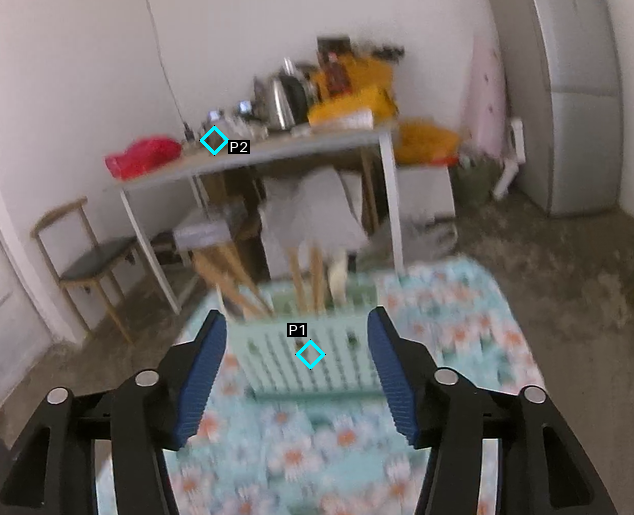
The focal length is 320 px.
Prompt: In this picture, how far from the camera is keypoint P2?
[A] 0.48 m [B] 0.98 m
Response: B

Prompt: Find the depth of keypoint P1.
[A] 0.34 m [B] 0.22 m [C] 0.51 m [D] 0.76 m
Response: A

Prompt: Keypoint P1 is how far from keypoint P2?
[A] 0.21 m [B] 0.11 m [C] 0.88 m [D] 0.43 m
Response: C

